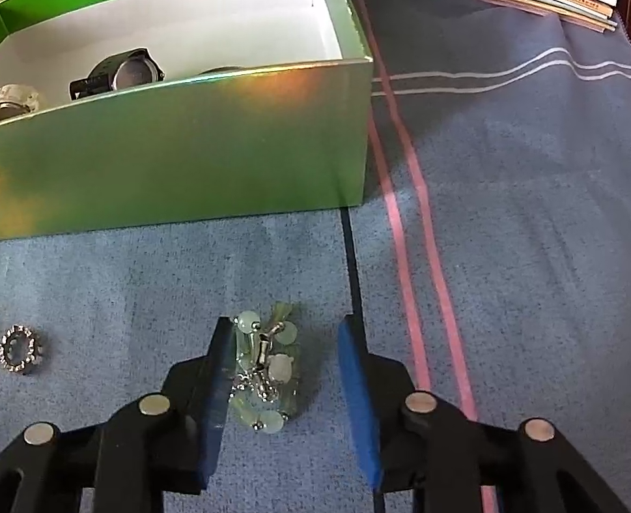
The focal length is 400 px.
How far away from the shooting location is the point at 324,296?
0.152 metres

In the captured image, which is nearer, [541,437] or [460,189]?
[541,437]

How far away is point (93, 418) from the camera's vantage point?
0.420 ft

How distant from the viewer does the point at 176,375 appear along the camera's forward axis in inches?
3.51

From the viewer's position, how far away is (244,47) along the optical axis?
242 mm

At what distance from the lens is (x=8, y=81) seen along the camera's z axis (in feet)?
0.785

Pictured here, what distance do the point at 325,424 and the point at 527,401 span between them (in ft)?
0.245

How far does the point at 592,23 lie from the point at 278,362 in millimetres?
384

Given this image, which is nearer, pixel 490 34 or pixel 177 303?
pixel 177 303

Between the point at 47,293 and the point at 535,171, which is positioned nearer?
the point at 47,293

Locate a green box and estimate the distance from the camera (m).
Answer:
(140, 169), 0.138 m

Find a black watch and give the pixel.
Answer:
(123, 71)

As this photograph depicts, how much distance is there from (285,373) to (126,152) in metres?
0.095

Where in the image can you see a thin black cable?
(351, 259)

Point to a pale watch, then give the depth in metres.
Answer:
[11,102], 0.178 metres

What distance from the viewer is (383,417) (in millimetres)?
78

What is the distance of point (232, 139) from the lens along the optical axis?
0.131 metres

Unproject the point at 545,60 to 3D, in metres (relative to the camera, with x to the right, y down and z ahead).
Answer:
(0.155, -0.125, 0.210)

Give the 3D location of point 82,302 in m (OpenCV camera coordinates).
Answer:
(-0.101, 0.021, 0.153)

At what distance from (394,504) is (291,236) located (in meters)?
0.112

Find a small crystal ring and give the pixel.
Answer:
[20,348]

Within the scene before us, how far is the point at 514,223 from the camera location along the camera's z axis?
0.165 m
